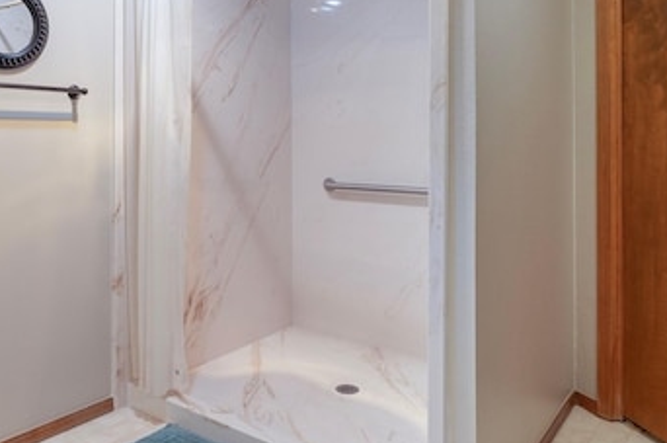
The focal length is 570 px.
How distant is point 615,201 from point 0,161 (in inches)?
92.1

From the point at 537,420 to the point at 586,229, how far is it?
31.7 inches

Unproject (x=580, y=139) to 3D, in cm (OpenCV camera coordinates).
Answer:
(103, -36, 246)

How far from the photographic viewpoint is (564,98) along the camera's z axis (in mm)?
2350

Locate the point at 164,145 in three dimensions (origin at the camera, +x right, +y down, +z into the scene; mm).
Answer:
(-674, -306, 2199)

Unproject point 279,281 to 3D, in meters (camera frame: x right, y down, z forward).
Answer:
(-0.32, 0.33, 3.33)

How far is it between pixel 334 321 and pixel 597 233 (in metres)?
1.47

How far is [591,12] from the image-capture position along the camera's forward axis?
233 cm

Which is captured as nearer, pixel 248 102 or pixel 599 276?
pixel 599 276

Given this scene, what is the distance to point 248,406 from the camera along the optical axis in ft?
7.96

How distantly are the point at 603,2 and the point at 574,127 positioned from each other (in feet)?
1.68

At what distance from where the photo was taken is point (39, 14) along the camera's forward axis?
197 cm

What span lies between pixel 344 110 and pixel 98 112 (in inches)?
52.9

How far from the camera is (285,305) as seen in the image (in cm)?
340

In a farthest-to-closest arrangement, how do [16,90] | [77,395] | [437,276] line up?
[77,395] → [16,90] → [437,276]

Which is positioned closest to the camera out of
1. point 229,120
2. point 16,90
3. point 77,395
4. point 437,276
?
point 437,276

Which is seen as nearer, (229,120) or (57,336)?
(57,336)

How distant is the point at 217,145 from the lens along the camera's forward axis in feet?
9.30

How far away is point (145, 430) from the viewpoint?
2301 mm

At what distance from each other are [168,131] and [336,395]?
1.35 metres

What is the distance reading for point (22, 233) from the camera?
205 cm

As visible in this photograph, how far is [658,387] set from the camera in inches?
90.4

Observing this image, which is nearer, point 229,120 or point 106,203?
point 106,203
